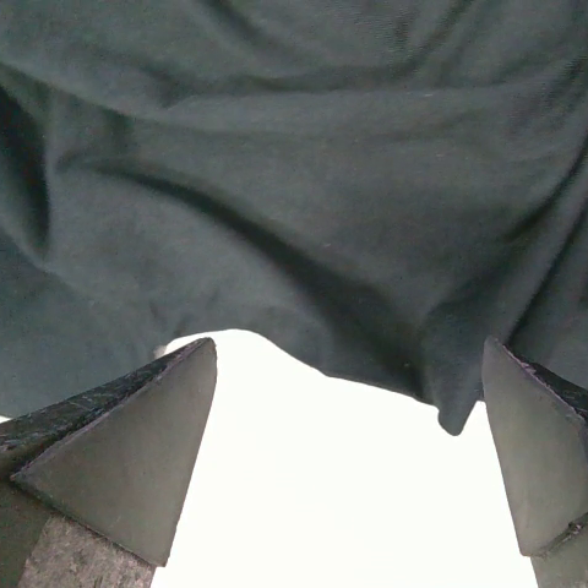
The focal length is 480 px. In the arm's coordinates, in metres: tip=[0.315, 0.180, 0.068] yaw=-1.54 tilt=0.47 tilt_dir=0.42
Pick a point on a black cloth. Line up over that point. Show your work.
Black cloth: pixel (376, 186)
Spot straight below the gripper: (377, 281)
Gap right in the image ≈ -0.001 m
Gap up in the image ≈ 0.039 m
Image right, in the arm's axes = (cos(yaw), sin(yaw)) = (cos(-1.54), sin(-1.54)) = (0.031, -1.000)
Image up, in the arm's axes = (-sin(yaw), cos(yaw)) = (1.000, 0.031)
Move = gap right * image right + gap up * image up = -0.001 * (0.031, -1.000) + 0.039 * (1.000, 0.031) = (0.039, 0.002) m
New position = tip + move = (0.315, 0.180) + (0.039, 0.002) = (0.354, 0.182) m
Length of the move = sqrt(0.039^2 + 0.002^2) = 0.039 m
Lined up before moving (within 0.02 m)? 0.039 >= 0.02, so no
